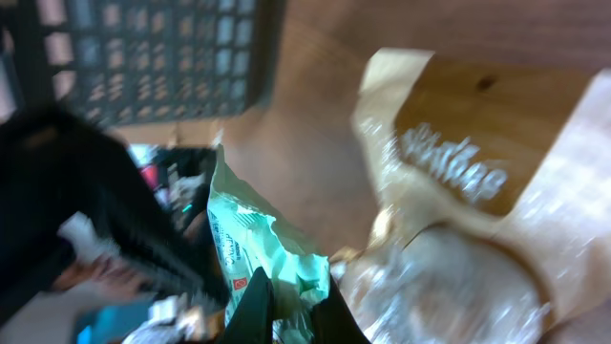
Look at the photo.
<question>Ranking point (343,246) and point (573,101) by distance from the camera, which comes out farther?</question>
<answer>point (343,246)</answer>
<question>From this vantage point, how far off is point (331,40)? [millimeters] Digits only.</question>
<answer>290</answer>
<question>Let me know the depth of point (539,267). [millimeters] Digits only.</question>
<answer>124</answer>
<question>Please report the distance between the lens and point (30,91). [millimeters] Digits only.</question>
<answer>308</answer>
